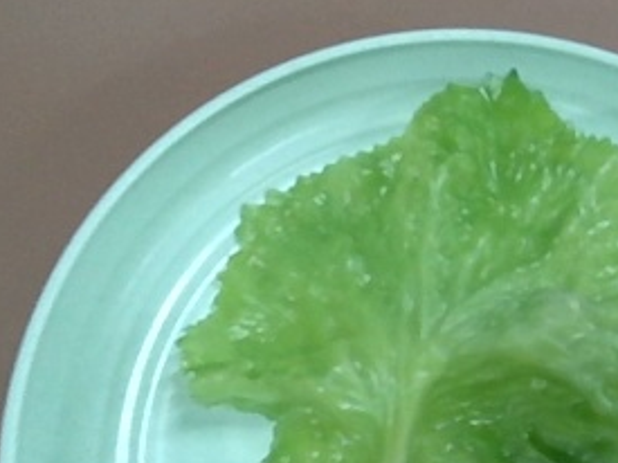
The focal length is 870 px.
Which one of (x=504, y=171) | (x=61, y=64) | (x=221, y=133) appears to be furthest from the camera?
(x=61, y=64)

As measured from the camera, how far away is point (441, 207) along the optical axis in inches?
7.43

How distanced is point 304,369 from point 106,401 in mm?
48

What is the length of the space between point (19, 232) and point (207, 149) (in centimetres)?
5.6

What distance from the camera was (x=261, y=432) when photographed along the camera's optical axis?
20.1cm

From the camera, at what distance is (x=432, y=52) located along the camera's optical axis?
227 mm

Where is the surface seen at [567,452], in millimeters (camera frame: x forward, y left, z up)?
(169, -52, -45)

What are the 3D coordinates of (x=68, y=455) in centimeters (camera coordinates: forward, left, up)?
(18.9, 5.0, -4.7)

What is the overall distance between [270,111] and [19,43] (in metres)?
0.087

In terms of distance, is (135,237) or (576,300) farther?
(135,237)

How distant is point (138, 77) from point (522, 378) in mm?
145

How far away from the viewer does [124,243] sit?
0.208m

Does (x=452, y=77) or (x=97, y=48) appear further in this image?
(x=97, y=48)

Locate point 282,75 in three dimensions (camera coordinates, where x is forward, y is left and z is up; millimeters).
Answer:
(220, 6, 38)

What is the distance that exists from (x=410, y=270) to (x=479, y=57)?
2.87 inches

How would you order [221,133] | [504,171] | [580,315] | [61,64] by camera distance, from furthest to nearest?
[61,64] > [221,133] > [504,171] > [580,315]

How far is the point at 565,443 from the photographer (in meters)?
0.169

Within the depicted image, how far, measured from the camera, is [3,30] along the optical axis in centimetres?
26.7

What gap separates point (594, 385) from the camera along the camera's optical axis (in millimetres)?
166

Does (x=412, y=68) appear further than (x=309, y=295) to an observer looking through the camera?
Yes

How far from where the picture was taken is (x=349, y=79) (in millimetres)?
227

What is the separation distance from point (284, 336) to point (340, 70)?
7.6 cm

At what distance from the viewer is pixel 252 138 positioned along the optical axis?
0.223 metres
